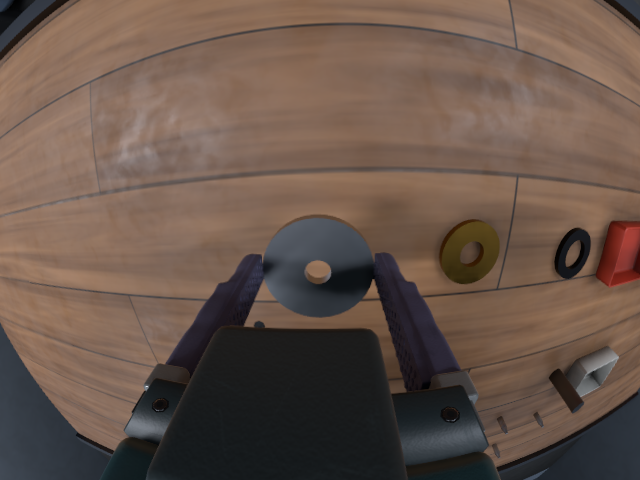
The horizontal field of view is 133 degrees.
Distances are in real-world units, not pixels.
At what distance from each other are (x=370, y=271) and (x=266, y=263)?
2.48 inches

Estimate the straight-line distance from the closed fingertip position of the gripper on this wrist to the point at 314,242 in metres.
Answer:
0.02

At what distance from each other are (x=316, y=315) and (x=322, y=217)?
0.07 m

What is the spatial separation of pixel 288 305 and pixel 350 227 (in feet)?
0.21

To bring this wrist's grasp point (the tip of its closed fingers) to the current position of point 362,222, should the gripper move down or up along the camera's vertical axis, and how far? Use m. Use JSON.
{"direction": "up", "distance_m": 0.032}

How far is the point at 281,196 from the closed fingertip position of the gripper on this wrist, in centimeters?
9.5

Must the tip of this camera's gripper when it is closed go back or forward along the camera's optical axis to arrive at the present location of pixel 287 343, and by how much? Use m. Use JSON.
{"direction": "back", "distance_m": 0.123}

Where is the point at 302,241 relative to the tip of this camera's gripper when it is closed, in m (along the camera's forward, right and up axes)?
(-0.009, -0.009, 0.015)

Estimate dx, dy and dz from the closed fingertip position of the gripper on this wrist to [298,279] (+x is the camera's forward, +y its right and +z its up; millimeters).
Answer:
(0, -12, -8)

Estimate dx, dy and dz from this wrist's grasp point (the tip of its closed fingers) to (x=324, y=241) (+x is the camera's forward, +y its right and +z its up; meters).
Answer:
(-0.010, 0.004, 0.015)

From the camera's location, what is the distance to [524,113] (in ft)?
0.65

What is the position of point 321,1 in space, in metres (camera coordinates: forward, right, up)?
(0.174, 0.001, 0.203)

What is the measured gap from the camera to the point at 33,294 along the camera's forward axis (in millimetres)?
306

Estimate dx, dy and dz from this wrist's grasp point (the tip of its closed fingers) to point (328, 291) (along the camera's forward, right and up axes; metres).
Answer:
(0.002, 0.006, -0.016)

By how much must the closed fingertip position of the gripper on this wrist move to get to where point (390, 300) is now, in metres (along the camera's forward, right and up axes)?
(-0.048, 0.033, -0.011)

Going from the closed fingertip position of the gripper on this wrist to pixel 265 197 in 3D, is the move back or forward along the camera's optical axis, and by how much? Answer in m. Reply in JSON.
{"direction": "forward", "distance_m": 0.071}

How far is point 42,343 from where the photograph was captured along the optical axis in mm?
358

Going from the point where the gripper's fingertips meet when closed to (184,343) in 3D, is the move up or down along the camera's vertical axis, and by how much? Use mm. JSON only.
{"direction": "down", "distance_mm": 21}

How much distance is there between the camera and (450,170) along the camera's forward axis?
225mm

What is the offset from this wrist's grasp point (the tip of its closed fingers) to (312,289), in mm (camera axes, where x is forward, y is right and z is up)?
(2, -4, -15)
